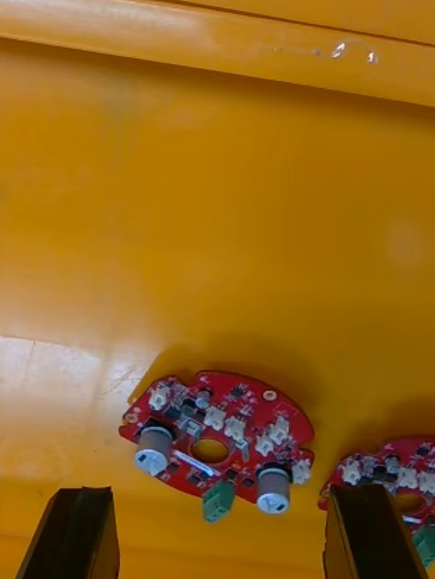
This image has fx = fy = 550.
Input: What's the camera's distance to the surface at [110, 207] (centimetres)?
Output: 23.0
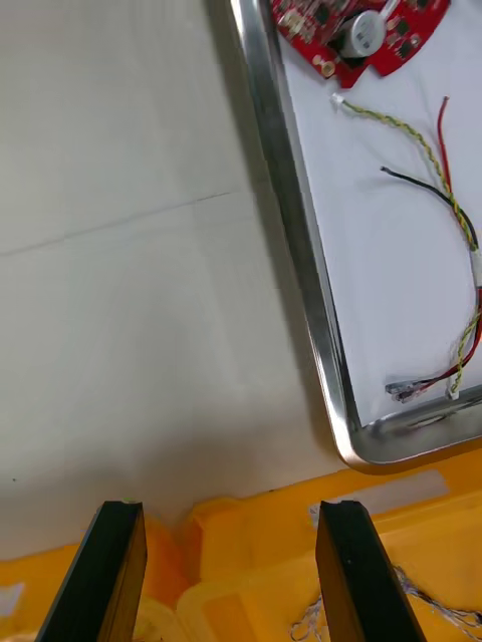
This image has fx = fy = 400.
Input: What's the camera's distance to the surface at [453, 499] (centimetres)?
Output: 23.4
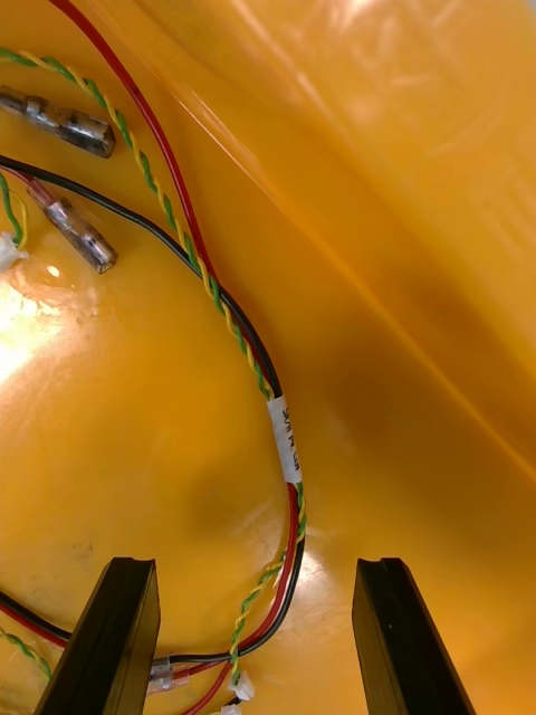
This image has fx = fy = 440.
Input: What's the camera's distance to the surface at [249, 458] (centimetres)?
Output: 11.5
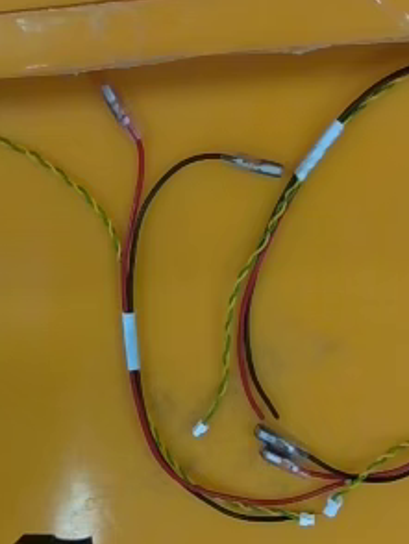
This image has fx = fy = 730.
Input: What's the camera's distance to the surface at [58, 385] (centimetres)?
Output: 29.0
